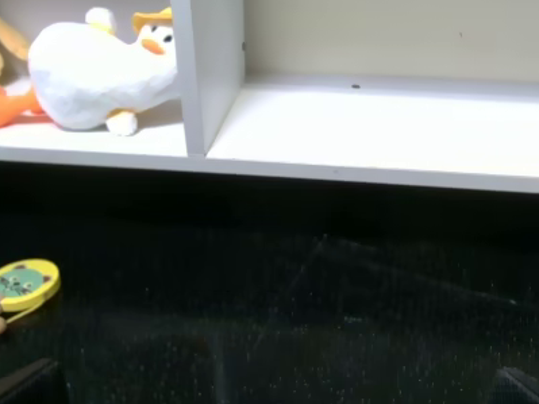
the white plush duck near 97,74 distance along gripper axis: 248mm
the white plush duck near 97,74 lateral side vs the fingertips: left
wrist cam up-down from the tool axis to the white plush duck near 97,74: up: 27mm
